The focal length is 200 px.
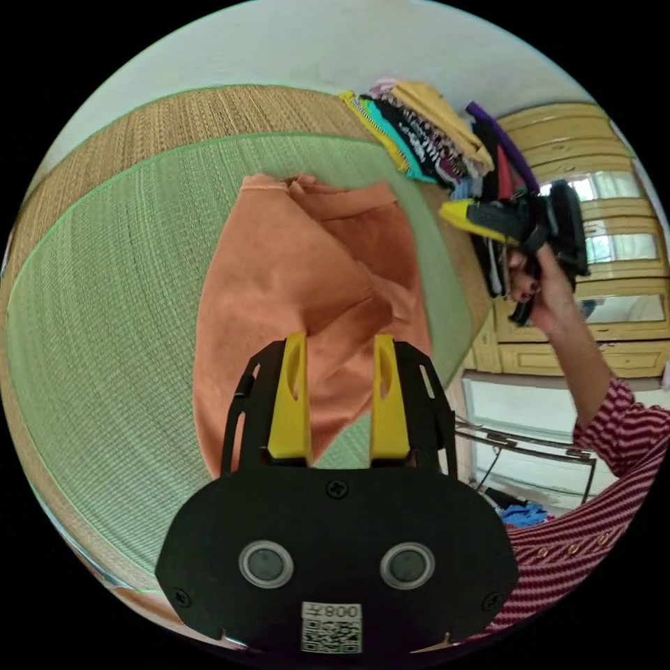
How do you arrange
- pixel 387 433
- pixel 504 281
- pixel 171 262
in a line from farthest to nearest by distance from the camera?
pixel 504 281, pixel 171 262, pixel 387 433

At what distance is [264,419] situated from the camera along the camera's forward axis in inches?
2.83

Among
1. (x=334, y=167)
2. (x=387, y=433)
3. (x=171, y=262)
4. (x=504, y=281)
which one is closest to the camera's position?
(x=387, y=433)

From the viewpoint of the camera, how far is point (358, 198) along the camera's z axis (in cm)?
27.7

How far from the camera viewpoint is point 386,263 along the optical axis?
307 millimetres

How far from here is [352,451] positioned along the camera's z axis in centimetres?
27.7

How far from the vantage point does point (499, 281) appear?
565 mm

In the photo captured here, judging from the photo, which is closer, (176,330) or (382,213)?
(176,330)

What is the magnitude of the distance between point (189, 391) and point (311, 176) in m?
0.333

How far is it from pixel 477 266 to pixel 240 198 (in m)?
0.756

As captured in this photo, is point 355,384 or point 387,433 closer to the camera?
point 387,433

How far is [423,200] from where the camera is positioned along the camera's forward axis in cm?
42.0

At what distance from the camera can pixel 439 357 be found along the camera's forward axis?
0.380 meters

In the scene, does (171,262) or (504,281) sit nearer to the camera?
(171,262)

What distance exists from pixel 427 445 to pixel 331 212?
0.984 feet

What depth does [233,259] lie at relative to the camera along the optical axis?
0.586 feet

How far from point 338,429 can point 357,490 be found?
208mm

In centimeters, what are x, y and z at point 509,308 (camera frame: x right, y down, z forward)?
(102.9, -20.1, 89.0)

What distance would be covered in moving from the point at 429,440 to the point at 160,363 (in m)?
0.248

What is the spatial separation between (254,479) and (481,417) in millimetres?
1988

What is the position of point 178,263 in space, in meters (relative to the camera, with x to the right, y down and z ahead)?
(-0.179, -0.089, 0.168)

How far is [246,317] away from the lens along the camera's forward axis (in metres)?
0.190

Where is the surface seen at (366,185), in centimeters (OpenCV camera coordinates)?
(6.0, -31.0, 31.4)
